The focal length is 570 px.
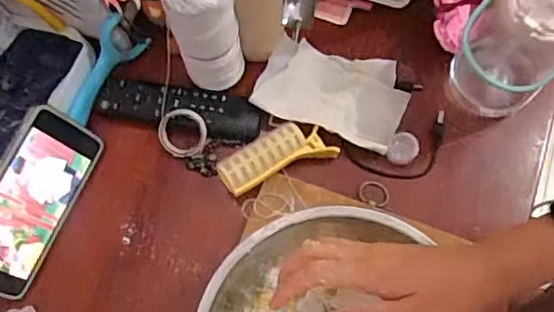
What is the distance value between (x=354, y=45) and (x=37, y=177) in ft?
1.12

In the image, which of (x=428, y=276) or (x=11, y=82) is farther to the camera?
(x=11, y=82)

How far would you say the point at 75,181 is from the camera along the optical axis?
1.780 ft

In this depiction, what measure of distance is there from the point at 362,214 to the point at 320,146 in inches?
4.20

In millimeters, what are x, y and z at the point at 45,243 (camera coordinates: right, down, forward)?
(-214, 81, 526)

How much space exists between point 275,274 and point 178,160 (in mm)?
150

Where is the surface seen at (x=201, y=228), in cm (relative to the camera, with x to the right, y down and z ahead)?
(-7.3, 7.0, 54.6)

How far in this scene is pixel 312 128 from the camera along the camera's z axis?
54.1 cm

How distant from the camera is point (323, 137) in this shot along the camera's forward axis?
0.55 m

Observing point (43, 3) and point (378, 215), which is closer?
point (378, 215)

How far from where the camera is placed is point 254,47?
0.57 meters

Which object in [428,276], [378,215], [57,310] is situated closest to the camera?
[428,276]

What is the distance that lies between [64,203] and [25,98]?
0.10 meters

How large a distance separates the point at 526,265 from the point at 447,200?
0.713 ft

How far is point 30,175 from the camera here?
50.9cm

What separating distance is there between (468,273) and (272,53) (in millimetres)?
315

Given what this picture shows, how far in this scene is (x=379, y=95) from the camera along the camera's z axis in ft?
1.85

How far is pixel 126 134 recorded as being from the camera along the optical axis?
56.3 cm

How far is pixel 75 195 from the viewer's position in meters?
0.55

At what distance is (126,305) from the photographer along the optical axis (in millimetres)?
522

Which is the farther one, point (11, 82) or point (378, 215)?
point (11, 82)

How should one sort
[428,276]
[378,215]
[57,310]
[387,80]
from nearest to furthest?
[428,276]
[378,215]
[57,310]
[387,80]

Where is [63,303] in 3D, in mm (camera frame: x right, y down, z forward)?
(-193, 133, 514)
